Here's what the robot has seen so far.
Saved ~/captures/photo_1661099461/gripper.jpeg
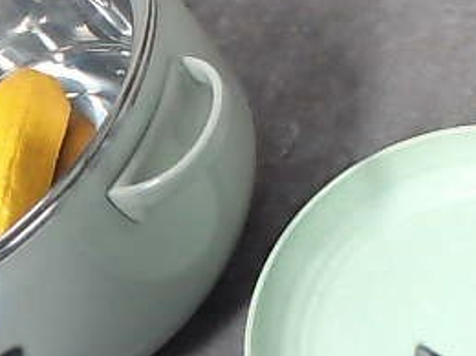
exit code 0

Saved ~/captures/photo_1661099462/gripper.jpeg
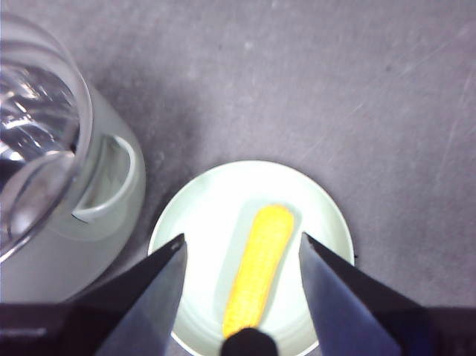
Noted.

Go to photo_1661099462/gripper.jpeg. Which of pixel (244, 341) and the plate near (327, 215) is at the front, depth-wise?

pixel (244, 341)

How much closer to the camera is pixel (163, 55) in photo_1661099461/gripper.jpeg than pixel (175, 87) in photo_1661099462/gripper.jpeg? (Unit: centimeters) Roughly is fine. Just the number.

10

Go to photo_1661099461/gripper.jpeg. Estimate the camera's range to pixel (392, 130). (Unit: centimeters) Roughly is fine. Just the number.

45

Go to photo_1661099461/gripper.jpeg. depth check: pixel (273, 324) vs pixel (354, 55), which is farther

pixel (354, 55)

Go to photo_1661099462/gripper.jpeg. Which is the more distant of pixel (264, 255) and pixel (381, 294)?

pixel (264, 255)

